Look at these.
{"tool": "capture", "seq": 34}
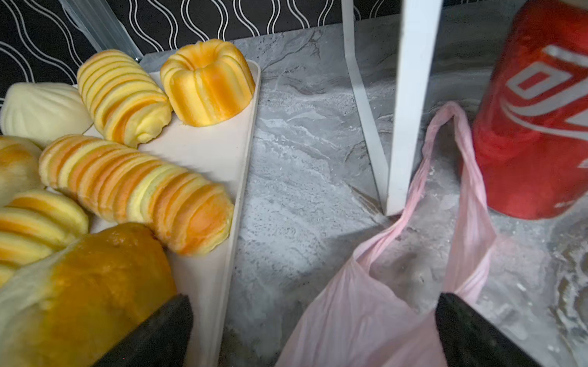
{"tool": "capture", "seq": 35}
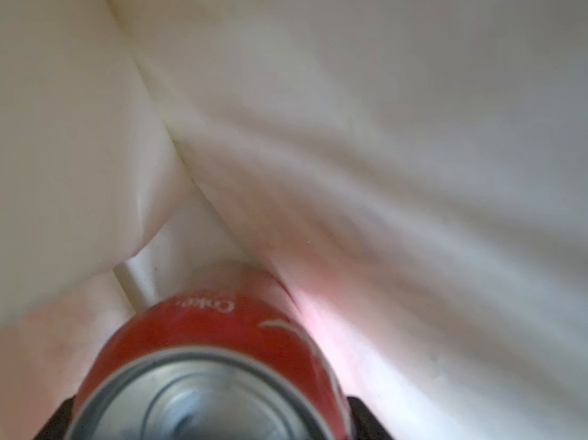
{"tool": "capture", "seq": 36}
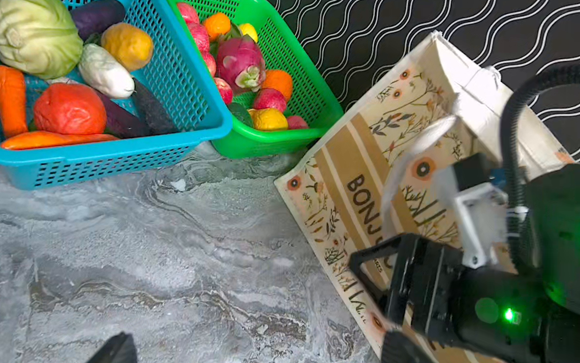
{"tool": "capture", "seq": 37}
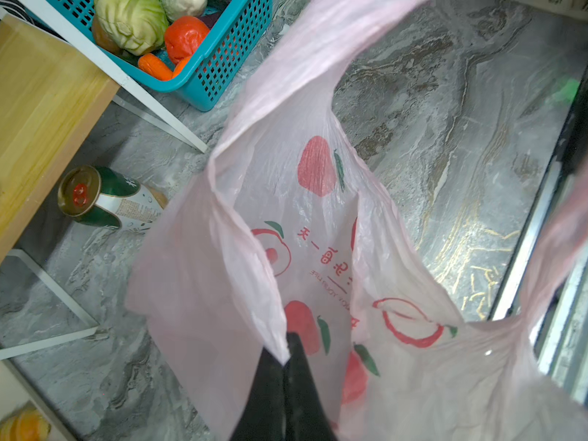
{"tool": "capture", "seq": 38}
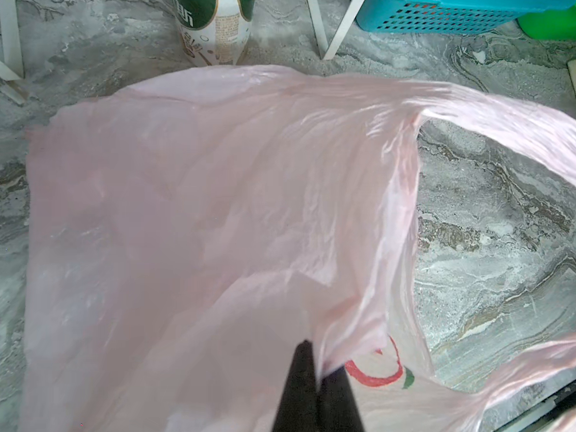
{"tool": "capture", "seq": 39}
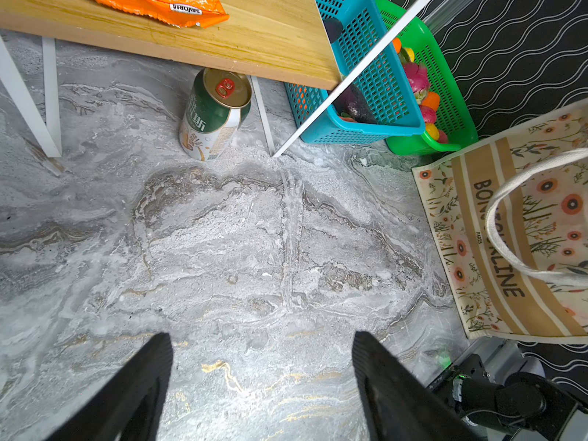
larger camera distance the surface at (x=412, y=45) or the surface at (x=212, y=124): the surface at (x=412, y=45)
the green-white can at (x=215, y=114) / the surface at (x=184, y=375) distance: 26cm
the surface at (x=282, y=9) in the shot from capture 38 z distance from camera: 34cm
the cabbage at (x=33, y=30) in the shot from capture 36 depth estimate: 33cm
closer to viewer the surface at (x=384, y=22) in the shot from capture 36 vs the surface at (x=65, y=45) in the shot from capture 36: the surface at (x=65, y=45) in the shot from capture 36
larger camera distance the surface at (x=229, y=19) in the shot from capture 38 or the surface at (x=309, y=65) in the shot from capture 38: the surface at (x=309, y=65) in the shot from capture 38
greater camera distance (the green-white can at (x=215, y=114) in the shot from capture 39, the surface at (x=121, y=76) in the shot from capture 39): the surface at (x=121, y=76) in the shot from capture 39
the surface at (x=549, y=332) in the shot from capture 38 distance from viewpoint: 37cm
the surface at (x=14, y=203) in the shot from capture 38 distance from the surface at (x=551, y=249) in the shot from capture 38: 57cm
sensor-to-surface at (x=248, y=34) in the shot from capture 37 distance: 35cm
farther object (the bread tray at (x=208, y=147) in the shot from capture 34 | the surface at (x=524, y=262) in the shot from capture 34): the bread tray at (x=208, y=147) in the shot from capture 34
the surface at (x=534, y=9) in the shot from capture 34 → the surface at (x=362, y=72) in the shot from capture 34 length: 19cm
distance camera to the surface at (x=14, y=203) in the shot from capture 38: 28cm
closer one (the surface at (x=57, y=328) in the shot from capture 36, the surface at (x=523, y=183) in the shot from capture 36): the surface at (x=523, y=183) in the shot from capture 36
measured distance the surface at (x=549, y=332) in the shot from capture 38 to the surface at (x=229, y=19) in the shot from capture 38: 47cm
